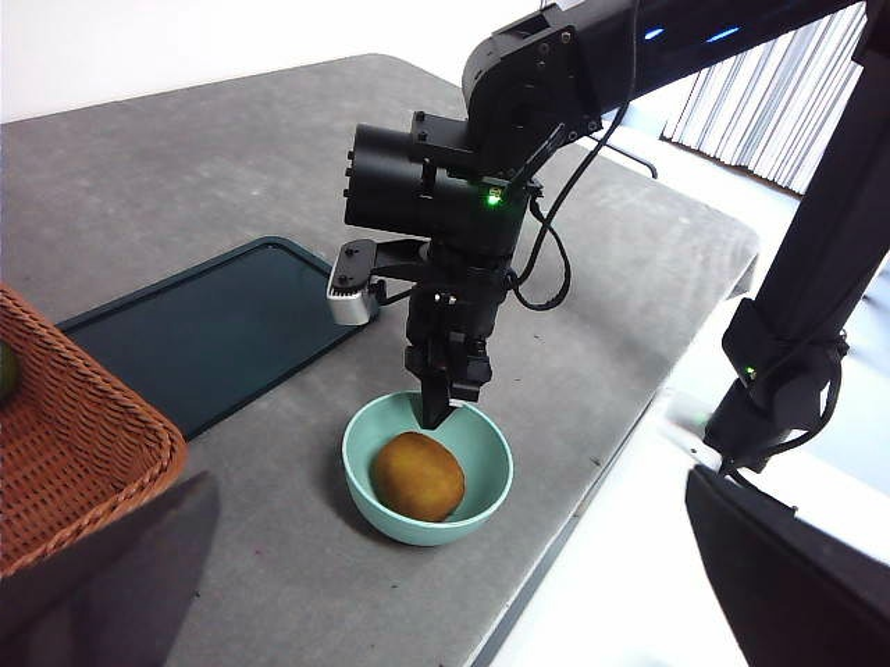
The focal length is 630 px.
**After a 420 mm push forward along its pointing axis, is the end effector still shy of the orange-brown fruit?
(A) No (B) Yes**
(A) No

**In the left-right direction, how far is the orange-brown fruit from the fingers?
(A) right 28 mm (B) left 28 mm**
(B) left 28 mm

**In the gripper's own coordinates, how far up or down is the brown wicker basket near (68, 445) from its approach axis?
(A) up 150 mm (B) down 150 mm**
(B) down 150 mm

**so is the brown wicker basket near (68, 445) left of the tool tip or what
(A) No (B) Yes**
(B) Yes

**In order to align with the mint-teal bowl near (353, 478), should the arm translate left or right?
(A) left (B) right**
(A) left

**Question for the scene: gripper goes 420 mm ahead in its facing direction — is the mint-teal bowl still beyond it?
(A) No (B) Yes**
(A) No

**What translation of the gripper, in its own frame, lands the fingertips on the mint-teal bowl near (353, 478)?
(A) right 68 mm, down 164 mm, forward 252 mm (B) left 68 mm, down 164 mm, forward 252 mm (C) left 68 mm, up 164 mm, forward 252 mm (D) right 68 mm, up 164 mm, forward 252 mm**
(B) left 68 mm, down 164 mm, forward 252 mm

